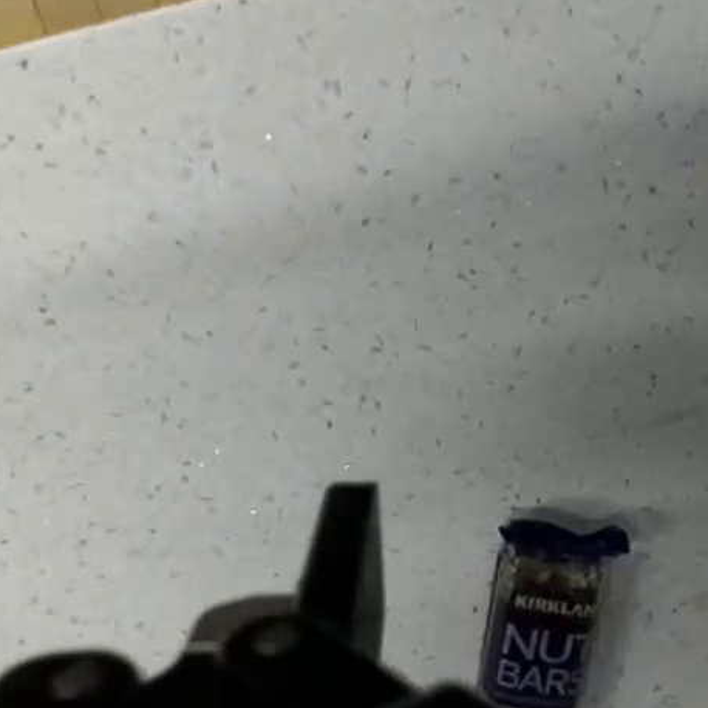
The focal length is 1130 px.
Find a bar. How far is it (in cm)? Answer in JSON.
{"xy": [543, 633], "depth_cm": 36.8}
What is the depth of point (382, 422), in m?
0.356
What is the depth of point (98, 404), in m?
0.349
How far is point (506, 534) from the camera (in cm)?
36.3
